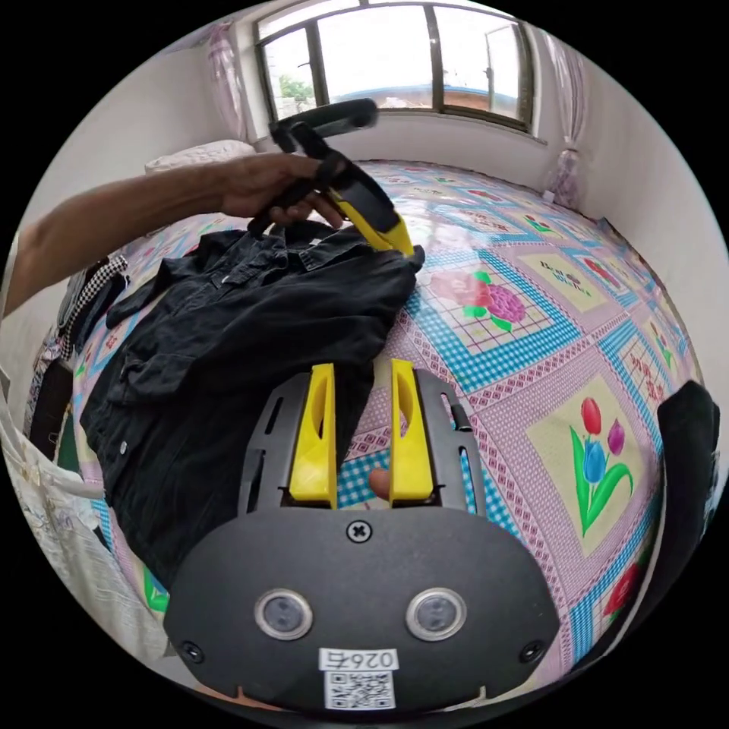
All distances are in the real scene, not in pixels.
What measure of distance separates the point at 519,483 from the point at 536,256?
55.4 cm

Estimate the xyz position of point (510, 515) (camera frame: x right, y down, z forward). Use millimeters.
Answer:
(153, 152, 160)

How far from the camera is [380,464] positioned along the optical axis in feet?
0.659

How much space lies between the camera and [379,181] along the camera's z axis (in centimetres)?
75.4

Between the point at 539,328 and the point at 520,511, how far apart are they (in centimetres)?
28.0

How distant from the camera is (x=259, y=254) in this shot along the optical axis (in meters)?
0.398

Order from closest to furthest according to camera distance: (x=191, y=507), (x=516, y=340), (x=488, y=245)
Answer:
(x=191, y=507) → (x=516, y=340) → (x=488, y=245)

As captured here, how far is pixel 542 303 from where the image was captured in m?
0.312

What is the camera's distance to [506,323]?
28.9cm

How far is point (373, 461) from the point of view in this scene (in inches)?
8.01

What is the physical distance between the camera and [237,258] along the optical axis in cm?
41.9

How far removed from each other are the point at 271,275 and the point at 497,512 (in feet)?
1.594

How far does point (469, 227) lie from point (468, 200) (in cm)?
30.9

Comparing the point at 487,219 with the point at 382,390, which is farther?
the point at 487,219

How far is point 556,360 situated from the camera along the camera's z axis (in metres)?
0.249

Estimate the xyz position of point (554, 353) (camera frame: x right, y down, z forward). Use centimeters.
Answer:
(29.9, -2.5, 25.6)

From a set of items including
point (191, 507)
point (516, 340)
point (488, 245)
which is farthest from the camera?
point (488, 245)

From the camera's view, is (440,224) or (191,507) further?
(440,224)

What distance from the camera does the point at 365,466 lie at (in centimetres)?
20.1

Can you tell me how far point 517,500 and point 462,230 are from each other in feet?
1.936

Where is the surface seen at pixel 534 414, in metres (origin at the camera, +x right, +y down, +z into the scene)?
(0.214, 0.055, 0.214)

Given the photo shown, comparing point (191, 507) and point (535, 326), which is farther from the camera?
point (535, 326)

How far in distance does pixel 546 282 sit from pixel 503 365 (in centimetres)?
30.2
